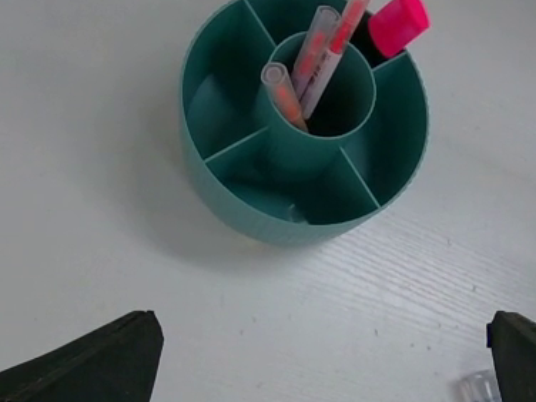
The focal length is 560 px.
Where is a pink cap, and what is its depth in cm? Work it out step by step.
Position in the image: (401, 20)
Opposite edges: (374, 44), (422, 4)
Span in the image = √((422 − 374)² + (44 − 4)²) = 62 px
True span ≈ 3.6 cm
Depth = focal length × true span ÷ span in the image = 560 × 3.6 ÷ 62 = 32.5 cm
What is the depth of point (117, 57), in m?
0.390
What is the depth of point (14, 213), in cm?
35.7
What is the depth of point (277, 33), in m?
0.353
